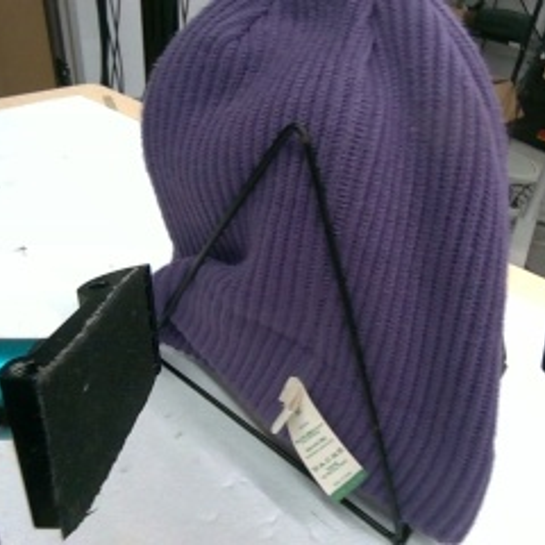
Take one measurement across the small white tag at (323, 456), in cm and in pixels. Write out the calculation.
Real span ≈ 5.4 cm
Endpoints: (279, 396), (349, 491)
Span in the image = sqrt((349 - 279)^2 + (491 - 396)^2) = 118 px
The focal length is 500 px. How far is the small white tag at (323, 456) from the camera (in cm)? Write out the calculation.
Depth = focal length * real span / span in the image = 500 * 5.4 / 118 = 22.9 cm
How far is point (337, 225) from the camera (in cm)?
19.2
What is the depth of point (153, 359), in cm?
9.9
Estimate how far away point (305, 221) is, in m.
0.198
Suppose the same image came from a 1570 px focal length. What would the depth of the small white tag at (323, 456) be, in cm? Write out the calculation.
Depth = focal length * real span / span in the image = 1570 * 5.4 / 118 = 71.8 cm
